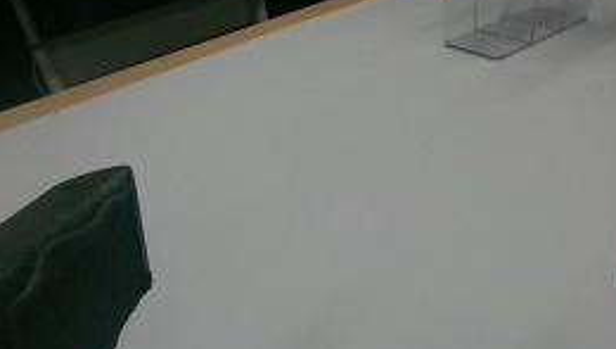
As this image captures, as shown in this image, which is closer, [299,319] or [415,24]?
[299,319]

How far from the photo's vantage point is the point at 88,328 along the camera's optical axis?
0.08 m

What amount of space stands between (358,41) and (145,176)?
0.794 ft

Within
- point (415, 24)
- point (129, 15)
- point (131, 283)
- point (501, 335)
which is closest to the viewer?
point (131, 283)

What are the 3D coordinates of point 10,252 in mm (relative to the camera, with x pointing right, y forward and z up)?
(-38, 68, -10)

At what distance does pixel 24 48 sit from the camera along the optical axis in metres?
1.70

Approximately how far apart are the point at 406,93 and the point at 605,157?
143 millimetres

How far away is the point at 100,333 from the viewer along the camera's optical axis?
81 mm

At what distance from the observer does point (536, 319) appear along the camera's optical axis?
0.18 m

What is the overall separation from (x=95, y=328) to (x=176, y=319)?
138mm

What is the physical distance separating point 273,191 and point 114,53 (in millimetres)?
1710

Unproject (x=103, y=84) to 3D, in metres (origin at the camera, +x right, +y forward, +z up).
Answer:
(-0.191, 0.502, 0.084)

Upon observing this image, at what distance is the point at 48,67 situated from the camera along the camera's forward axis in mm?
1654

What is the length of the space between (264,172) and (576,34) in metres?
0.30

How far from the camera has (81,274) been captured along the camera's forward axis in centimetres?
7.7

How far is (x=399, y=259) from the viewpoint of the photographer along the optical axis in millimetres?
223

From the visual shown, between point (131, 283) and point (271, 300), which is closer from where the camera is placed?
point (131, 283)

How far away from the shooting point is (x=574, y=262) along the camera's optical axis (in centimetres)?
20.7

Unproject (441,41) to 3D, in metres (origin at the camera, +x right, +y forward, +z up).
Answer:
(0.117, 0.448, 0.115)

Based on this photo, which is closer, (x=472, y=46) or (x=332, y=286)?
(x=332, y=286)

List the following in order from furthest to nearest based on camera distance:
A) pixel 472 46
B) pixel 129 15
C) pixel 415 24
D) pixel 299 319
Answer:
pixel 129 15 → pixel 415 24 → pixel 472 46 → pixel 299 319

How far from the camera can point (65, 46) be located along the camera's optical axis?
1.71 m

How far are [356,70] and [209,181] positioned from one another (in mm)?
173
